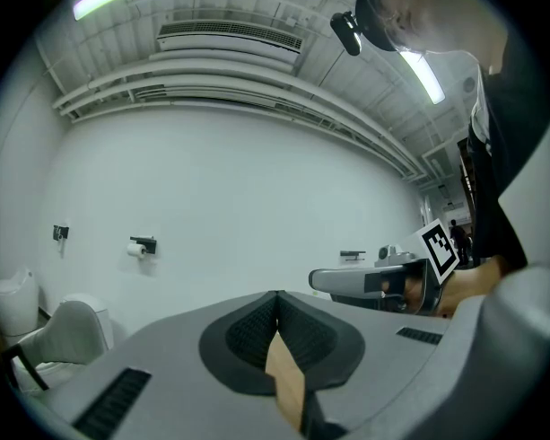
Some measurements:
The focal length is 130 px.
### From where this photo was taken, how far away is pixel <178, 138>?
97.2 centimetres

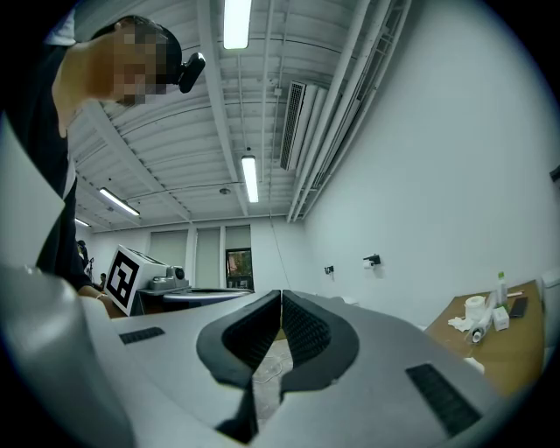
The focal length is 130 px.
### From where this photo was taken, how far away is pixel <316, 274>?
301.2 centimetres

